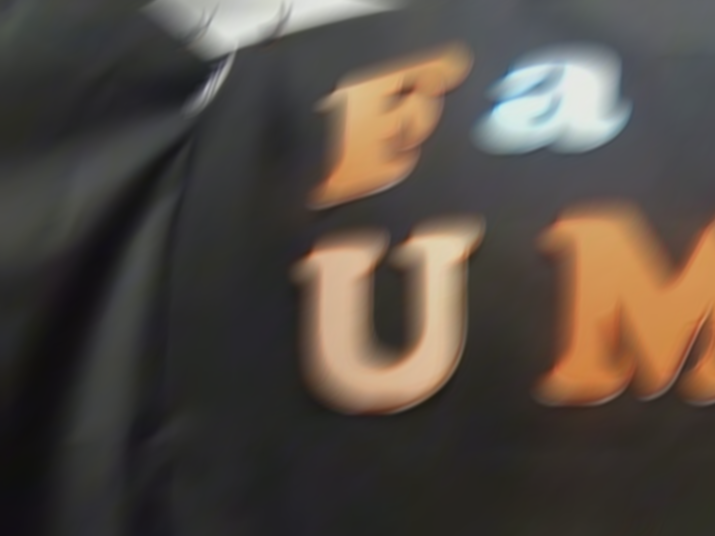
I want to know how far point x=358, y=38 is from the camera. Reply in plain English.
The distance between the lens and point x=358, y=38 is 47.2 inches.
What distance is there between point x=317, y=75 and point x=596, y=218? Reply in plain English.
The segment joining point x=317, y=75 and point x=596, y=218 has a length of 26.6 inches.
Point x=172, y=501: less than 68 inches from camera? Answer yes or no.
yes
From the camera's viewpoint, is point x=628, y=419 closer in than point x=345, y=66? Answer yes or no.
yes
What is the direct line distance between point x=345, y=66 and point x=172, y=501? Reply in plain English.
Straight-line distance, point x=345, y=66 to point x=172, y=501: 36.7 inches.
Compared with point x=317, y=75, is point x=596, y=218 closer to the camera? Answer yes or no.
yes
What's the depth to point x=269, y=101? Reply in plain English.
The distance from the camera to point x=269, y=101 is 47.9 inches.
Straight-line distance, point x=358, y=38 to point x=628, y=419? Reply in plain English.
The distance separating point x=358, y=38 and point x=628, y=419 is roughly 39.2 inches.
